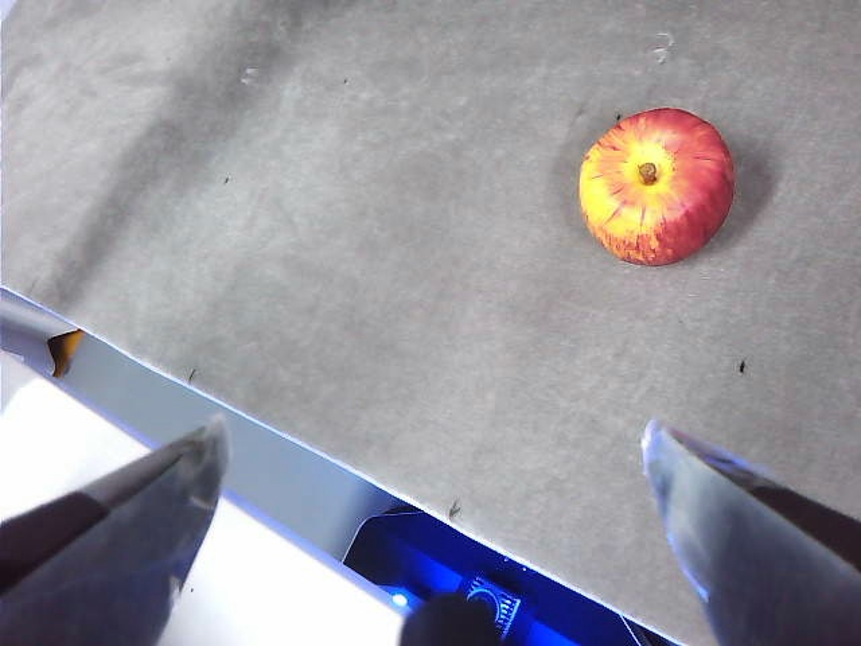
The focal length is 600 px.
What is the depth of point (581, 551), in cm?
29.6
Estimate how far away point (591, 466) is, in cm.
30.7
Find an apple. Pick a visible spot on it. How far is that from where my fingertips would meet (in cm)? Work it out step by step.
Where the fingertips would meet: pixel (440, 438), depth ≈ 13.4 cm
Apple: pixel (657, 186), depth ≈ 27.8 cm
Ahead = object depth − fingertip depth = 27.8 − 13.4 = 14.4 cm
Right of the fingertips ≈ 9.9 cm
Down from the fingertips ≈ -8.8 cm
Distance = √(ahead² + right² + down²) = √(14.4² + 9.9² + (-8.8)²) = 19.6 cm
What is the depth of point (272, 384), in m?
0.400
